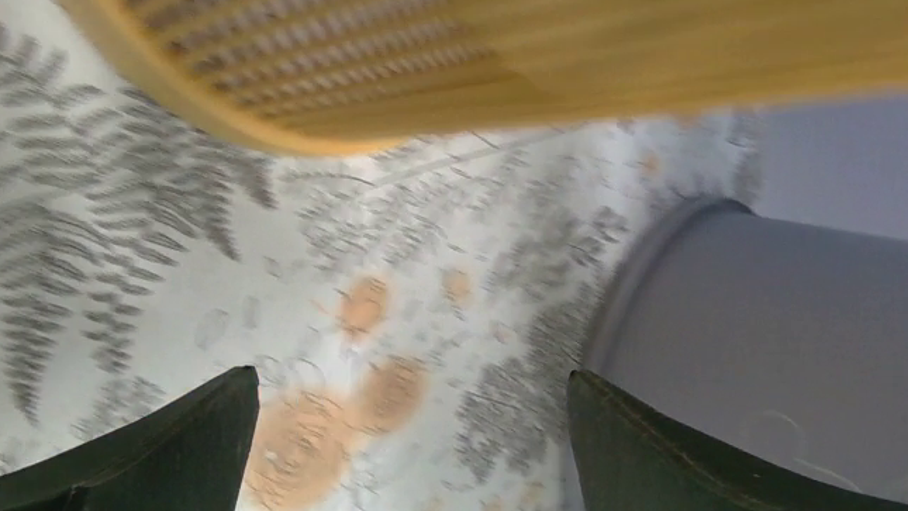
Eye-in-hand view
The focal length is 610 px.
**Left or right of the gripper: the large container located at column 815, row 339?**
It's right for the large container located at column 815, row 339.

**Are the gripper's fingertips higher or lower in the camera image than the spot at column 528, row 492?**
In the camera image, the gripper's fingertips appear higher than the spot at column 528, row 492.

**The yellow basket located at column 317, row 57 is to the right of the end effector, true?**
no

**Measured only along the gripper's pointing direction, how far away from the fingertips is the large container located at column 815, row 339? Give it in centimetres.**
Around 8.6 centimetres forward.

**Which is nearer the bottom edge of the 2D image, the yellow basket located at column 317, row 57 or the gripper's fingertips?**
The gripper's fingertips are nearer the bottom of the 2D image than the yellow basket located at column 317, row 57.

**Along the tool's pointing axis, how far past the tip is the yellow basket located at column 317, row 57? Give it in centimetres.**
Estimated 4.1 centimetres.

